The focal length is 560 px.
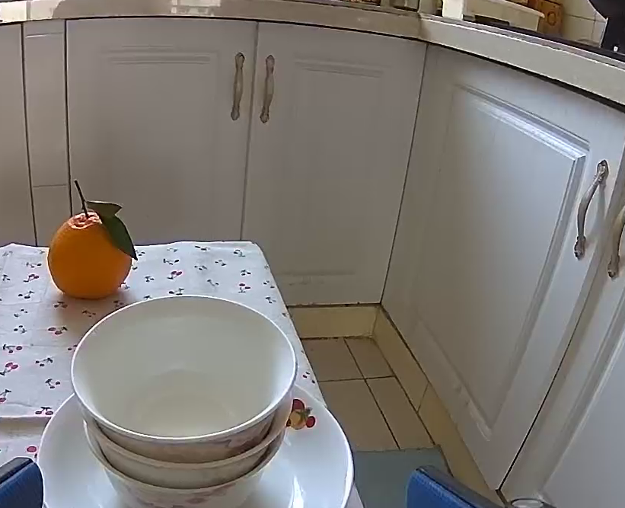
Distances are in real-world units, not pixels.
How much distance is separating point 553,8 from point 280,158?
91.4cm

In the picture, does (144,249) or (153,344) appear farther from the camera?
(144,249)

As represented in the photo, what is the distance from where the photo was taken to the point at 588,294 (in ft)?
2.59

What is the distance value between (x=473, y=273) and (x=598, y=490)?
0.49 meters

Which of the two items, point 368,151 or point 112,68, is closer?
point 112,68

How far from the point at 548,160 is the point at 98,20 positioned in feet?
2.81

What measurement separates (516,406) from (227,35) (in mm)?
894

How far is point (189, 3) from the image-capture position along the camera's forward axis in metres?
1.01

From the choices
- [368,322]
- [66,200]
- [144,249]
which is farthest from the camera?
[368,322]

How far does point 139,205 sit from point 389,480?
77.8 cm

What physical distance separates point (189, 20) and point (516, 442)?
3.296ft

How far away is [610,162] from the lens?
0.72 meters

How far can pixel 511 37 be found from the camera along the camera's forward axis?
862 mm

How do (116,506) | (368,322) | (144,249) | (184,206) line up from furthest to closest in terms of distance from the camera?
(368,322) → (184,206) → (144,249) → (116,506)

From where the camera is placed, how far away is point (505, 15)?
1242mm

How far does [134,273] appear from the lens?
54.7 centimetres

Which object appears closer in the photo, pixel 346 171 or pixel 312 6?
pixel 312 6

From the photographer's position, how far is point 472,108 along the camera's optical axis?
3.521 ft

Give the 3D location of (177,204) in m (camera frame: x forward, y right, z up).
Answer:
(1.224, -0.293, 0.112)

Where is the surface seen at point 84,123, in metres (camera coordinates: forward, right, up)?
(1.085, -0.456, 0.280)

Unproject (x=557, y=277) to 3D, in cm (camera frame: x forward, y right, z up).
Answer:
(84.4, 39.0, -2.6)

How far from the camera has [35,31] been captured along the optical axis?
3.174ft

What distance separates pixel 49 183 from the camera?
1.11 m
